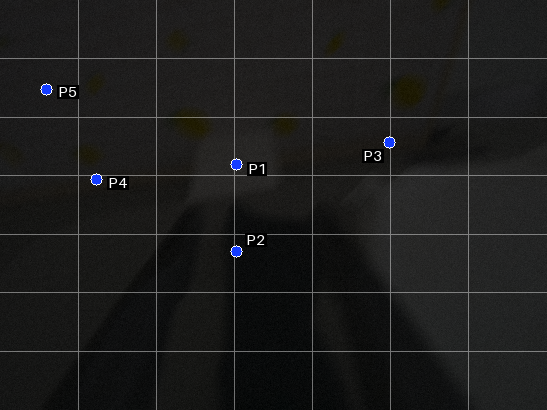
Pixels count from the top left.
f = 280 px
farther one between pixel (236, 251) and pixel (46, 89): pixel (46, 89)
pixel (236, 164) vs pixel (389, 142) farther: pixel (389, 142)
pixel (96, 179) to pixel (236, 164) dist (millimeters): 511
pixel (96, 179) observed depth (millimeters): 873
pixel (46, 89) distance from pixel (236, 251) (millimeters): 747
